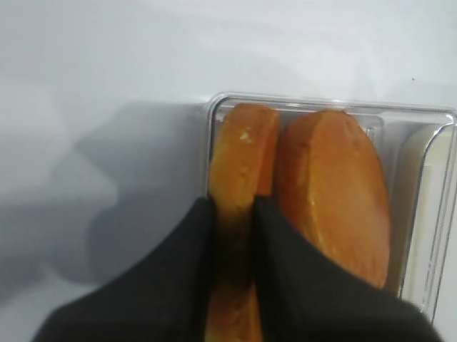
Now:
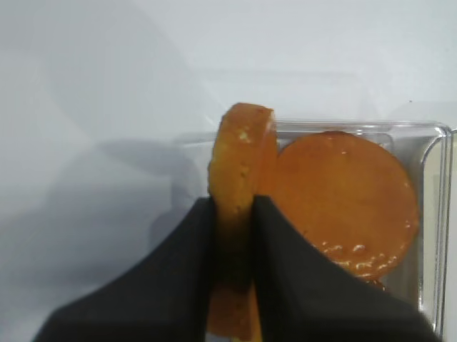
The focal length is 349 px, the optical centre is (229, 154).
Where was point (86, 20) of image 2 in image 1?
out of view
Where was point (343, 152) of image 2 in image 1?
[346, 136]
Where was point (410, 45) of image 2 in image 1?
[418, 12]
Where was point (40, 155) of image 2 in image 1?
out of view
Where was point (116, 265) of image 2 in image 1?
[27, 267]
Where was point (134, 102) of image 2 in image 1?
[63, 39]
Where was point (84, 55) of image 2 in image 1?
out of view
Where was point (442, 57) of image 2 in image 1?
[448, 32]
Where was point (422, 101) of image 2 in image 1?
[421, 82]
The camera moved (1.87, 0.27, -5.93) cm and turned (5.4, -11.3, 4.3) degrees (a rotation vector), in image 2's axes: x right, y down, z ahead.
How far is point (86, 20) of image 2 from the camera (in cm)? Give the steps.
Same point in image 1: out of view, so can't triangulate
Depth ≈ 23.4 cm
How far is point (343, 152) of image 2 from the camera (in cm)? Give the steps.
Same point in image 1: (346, 136)
Lens distortion: small
Without the rotation = (346, 136) rotated by (-5.4, 11.3, -4.3) degrees = (428, 157)
Parallax in x = 428 - 343 = 85 px
Pixels from centre = 428 - 229 = 199 px
Depth = (focal length × move right - pixels from centre × move ahead) / parallax = (349 × 1.87 - 199 × (-5.93)) / 85 = (652.63 - (-1180.07)) / 85 = 1832.7 / 85 = 21.6 cm
